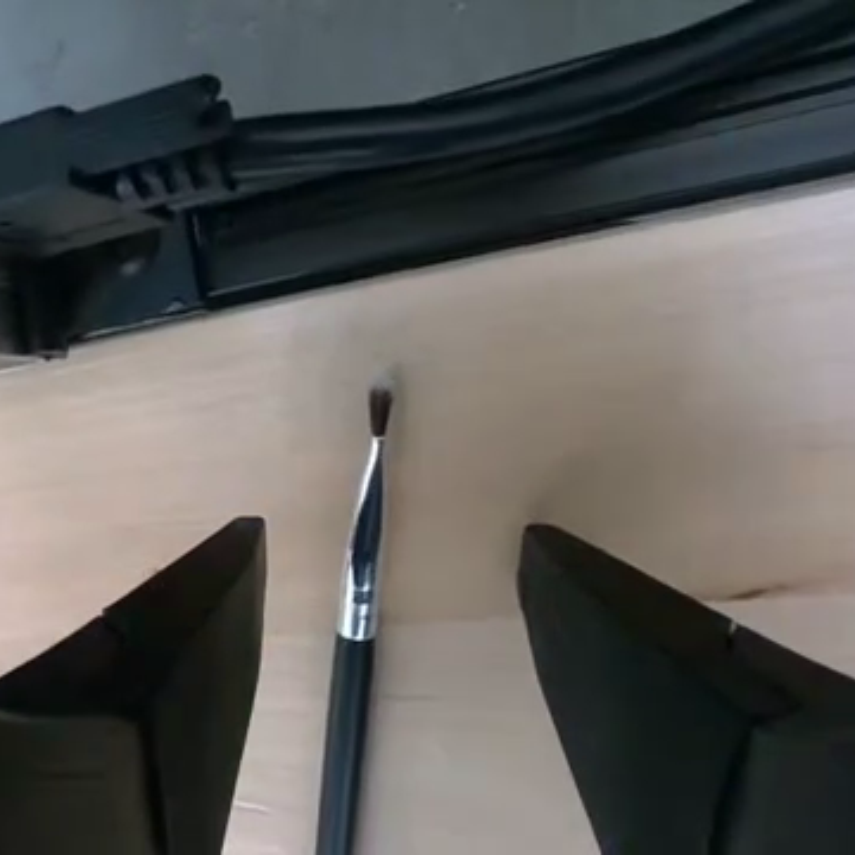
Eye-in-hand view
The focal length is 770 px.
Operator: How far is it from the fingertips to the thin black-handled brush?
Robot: Approximately 0.9 cm
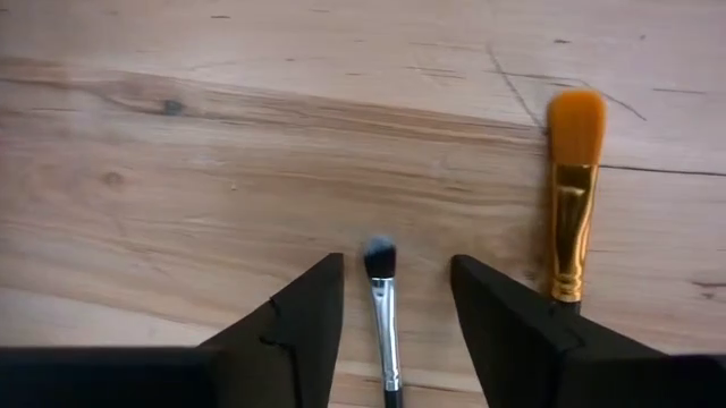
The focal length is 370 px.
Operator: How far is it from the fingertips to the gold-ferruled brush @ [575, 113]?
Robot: Approximately 6.2 cm
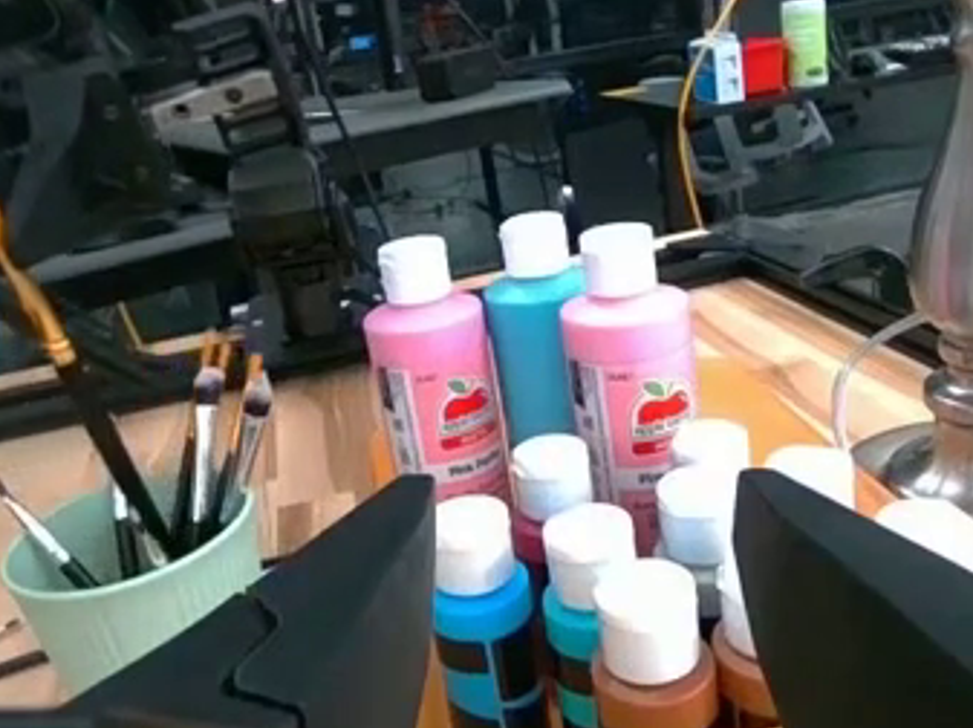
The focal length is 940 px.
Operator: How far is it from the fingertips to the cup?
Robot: Approximately 22.5 cm
